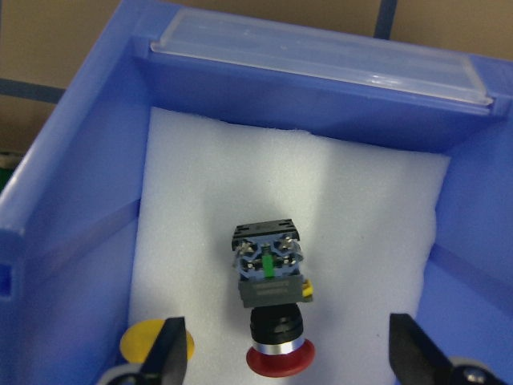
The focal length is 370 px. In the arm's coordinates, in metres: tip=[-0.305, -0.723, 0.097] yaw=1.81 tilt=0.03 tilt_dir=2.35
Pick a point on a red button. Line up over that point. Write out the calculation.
Red button: at (272, 308)
Spot straight below the gripper: (281, 304)
Offset right in the picture: about -0.005 m
Offset up in the picture: about -0.003 m
Picture right, in the arm's axes = (cos(yaw), sin(yaw)) = (cos(1.81), sin(1.81)) = (-0.237, 0.972)
Picture up, in the arm's axes = (-sin(yaw), cos(yaw)) = (-0.972, -0.237)
Move = offset right * picture right + offset up * picture up = -0.005 * (-0.237, 0.972) + (-0.003) * (-0.972, -0.237) = (0.004, -0.004) m
Goal = tip + move = (-0.305, -0.723) + (0.004, -0.004) = (-0.301, -0.727) m
Length of the move = sqrt(0.004^2 + (-0.004)^2) = 0.006 m
Already lined up (within 0.02 m)? 0.006 < 0.02, so yes
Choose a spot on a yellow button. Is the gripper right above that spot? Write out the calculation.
Yellow button: at (143, 339)
Spot straight below the gripper: (281, 304)
Offset right in the picture: about -0.072 m
Offset up in the picture: about -0.020 m
Picture right, in the arm's axes = (cos(yaw), sin(yaw)) = (cos(1.81), sin(1.81)) = (-0.237, 0.972)
Picture up, in the arm's axes = (-sin(yaw), cos(yaw)) = (-0.972, -0.237)
Move = offset right * picture right + offset up * picture up = -0.072 * (-0.237, 0.972) + (-0.020) * (-0.972, -0.237) = (0.037, -0.065) m
Goal = tip + move = (-0.305, -0.723) + (0.037, -0.065) = (-0.268, -0.788) m
Length of the move = sqrt(0.037^2 + (-0.065)^2) = 0.075 m
Lined up (within 0.02 m)? 0.075 >= 0.02, so no
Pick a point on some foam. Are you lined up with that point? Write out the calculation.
Foam: at (337, 208)
Spot straight below the gripper: (281, 304)
Offset right in the picture: about 0.035 m
Offset up in the picture: about 0.044 m
Picture right, in the arm's axes = (cos(yaw), sin(yaw)) = (cos(1.81), sin(1.81)) = (-0.237, 0.972)
Picture up, in the arm's axes = (-sin(yaw), cos(yaw)) = (-0.972, -0.237)
Move = offset right * picture right + offset up * picture up = 0.035 * (-0.237, 0.972) + 0.044 * (-0.972, -0.237) = (-0.051, 0.024) m
Goal = tip + move = (-0.305, -0.723) + (-0.051, 0.024) = (-0.356, -0.699) m
Length of the move = sqrt((-0.051)^2 + 0.024^2) = 0.056 m
Lined up (within 0.02 m)? 0.056 >= 0.02, so no
